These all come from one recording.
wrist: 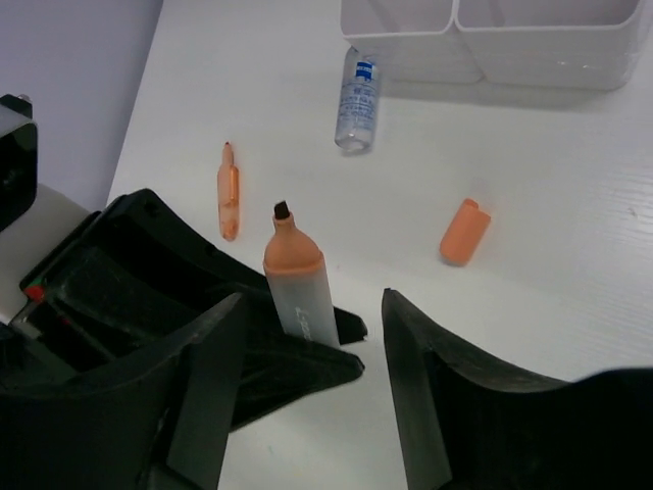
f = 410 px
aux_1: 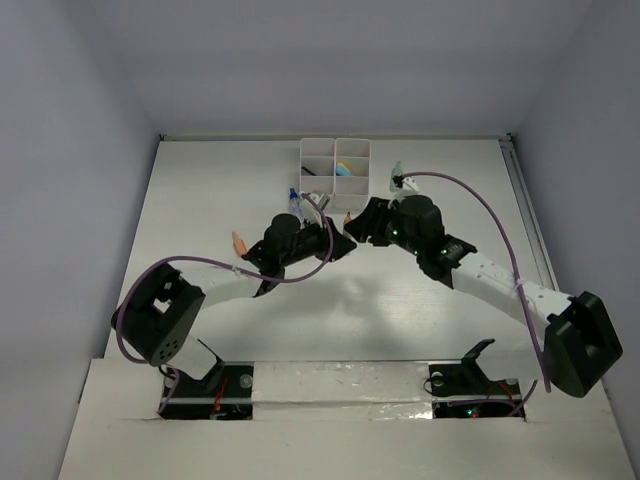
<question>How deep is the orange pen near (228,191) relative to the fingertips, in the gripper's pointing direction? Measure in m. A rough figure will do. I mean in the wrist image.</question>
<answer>The orange pen near (228,191): 0.25 m.</answer>
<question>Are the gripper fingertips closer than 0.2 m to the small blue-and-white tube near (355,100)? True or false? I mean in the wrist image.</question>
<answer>false</answer>
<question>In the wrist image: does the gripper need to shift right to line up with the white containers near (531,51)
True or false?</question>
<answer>true</answer>
